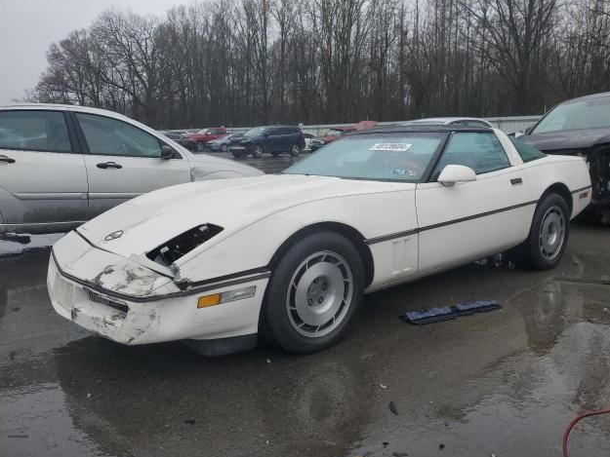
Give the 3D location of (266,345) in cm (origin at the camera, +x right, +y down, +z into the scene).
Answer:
(-23, 71, 323)

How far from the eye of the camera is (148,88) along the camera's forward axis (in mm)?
62624

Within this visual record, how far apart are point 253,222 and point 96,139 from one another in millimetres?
3332

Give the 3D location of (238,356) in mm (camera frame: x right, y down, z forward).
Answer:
(-388, 749, 3101)

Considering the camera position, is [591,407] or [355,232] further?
[355,232]

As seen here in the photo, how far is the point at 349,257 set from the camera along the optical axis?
3.15 meters

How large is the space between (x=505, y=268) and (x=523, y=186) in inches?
34.7

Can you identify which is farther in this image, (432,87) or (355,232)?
(432,87)

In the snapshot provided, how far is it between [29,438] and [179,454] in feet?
2.24

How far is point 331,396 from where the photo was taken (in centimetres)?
263

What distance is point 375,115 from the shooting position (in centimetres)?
4581

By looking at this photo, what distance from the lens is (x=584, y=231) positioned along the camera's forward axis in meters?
6.42

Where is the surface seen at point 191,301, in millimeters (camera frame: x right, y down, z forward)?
(-549, 355, 2569)

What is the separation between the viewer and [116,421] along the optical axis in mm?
2421

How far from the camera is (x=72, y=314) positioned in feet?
9.33

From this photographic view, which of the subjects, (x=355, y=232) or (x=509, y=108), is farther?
(x=509, y=108)

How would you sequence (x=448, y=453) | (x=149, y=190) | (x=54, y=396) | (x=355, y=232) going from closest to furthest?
(x=448, y=453) < (x=54, y=396) < (x=355, y=232) < (x=149, y=190)

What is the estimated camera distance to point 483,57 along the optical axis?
4124cm

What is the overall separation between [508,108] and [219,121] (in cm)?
3234

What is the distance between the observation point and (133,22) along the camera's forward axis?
62.9 m

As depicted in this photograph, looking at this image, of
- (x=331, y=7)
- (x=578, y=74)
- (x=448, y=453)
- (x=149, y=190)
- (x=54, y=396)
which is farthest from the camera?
(x=331, y=7)

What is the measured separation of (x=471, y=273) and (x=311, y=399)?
8.70 ft

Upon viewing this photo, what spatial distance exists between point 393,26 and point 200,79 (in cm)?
2507
